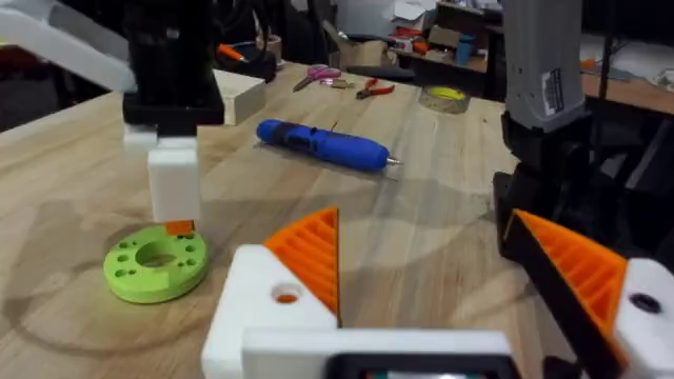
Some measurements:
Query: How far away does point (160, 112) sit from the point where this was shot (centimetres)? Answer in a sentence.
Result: The depth of point (160, 112) is 25.6 centimeters.
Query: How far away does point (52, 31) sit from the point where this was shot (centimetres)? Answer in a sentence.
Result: The depth of point (52, 31) is 22.9 centimeters.
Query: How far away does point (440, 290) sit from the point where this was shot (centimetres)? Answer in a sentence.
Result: The depth of point (440, 290) is 38.2 centimeters.
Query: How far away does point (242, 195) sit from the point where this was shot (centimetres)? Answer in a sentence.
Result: The depth of point (242, 195) is 48.3 centimeters.
